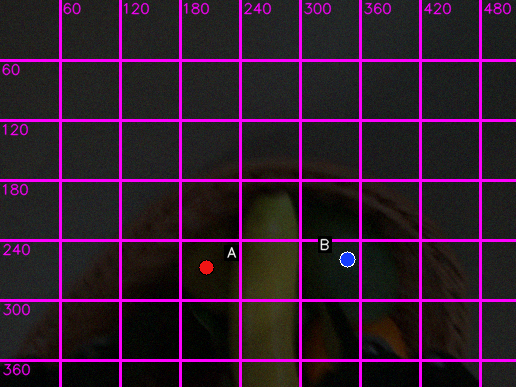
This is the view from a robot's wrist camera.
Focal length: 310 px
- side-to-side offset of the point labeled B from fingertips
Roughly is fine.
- 0.06 metres to the right
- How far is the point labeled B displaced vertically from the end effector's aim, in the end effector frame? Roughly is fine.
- 0.02 metres up
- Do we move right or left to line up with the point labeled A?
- left
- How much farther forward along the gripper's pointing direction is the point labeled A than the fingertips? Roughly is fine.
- 0.04 metres
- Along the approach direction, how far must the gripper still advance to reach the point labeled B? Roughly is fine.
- 0.02 metres
